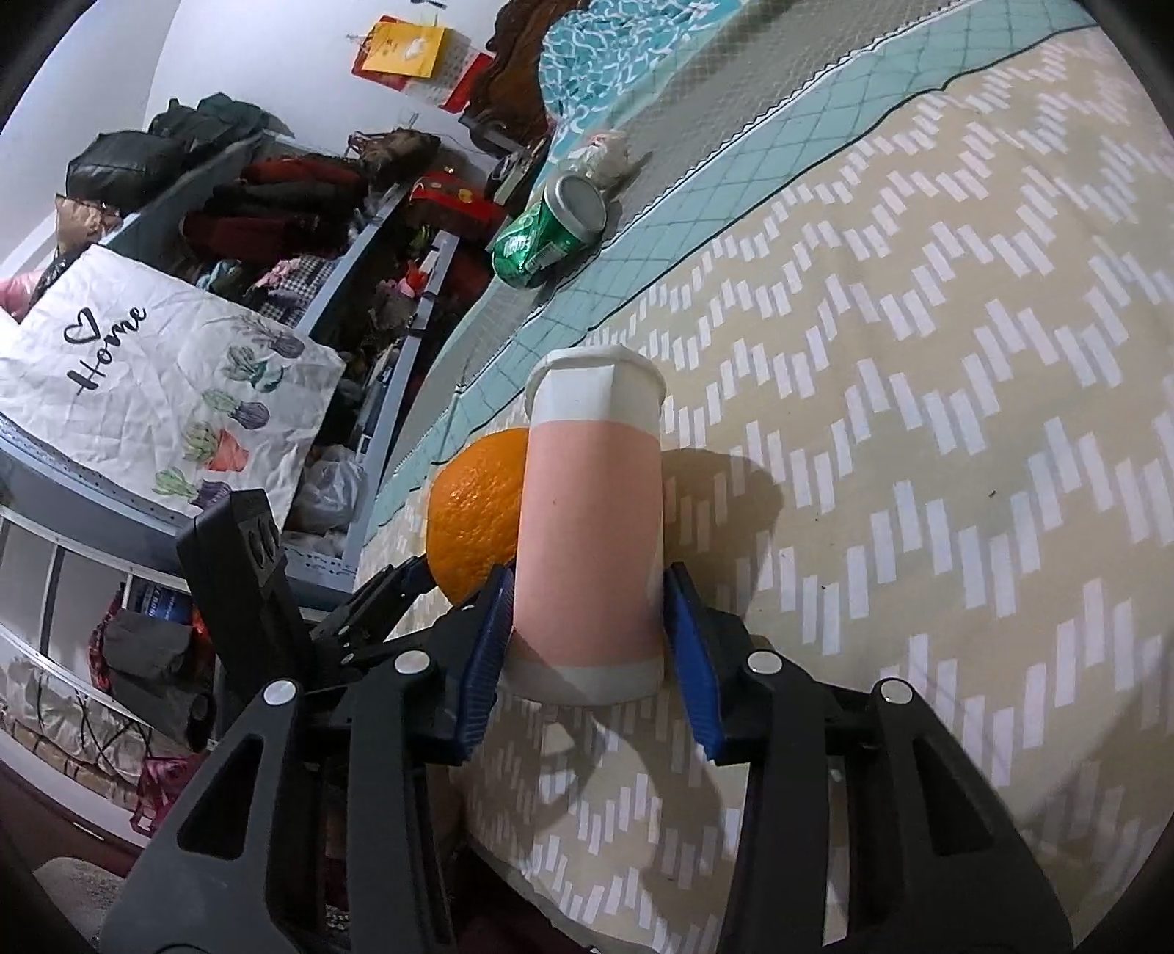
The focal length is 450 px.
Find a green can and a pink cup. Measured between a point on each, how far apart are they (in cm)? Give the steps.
Green can: pixel (569, 216), depth ~ 27.2 cm
Pink cup: pixel (588, 630), depth ~ 9.8 cm
Difference in the image plane ~ 20.9 cm
Depth difference = 27.2 - 9.8 = 17.4 cm
Straight-line distance = sqrt(difference in the image plane**2 + depth difference**2) = sqrt(20.9**2 + 17.4**2) = 27.2 cm
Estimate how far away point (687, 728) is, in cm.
11.0
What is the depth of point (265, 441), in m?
0.91
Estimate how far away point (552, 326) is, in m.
0.30
